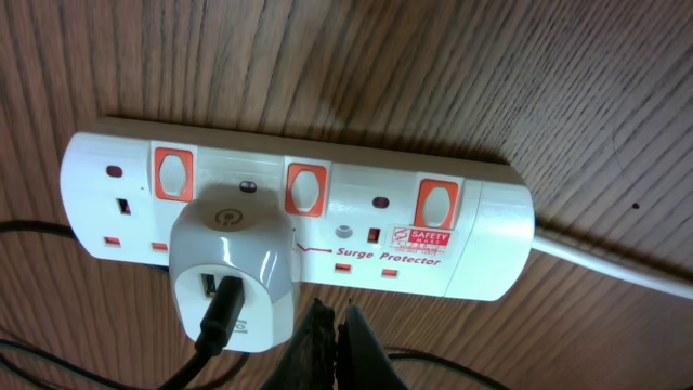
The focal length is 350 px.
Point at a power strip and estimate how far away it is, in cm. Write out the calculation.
Pixel: (413, 222)
Endpoints: (60, 183), (533, 236)
Apparent span = √((533 − 60)² + (236 − 183)²) = 476 px
True span ≈ 19.7 cm
Depth = focal length × true span / apparent span = 350 × 19.7 / 476 = 14.5 cm
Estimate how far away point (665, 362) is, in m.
0.236
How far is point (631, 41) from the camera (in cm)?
12.8
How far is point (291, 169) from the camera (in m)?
0.140
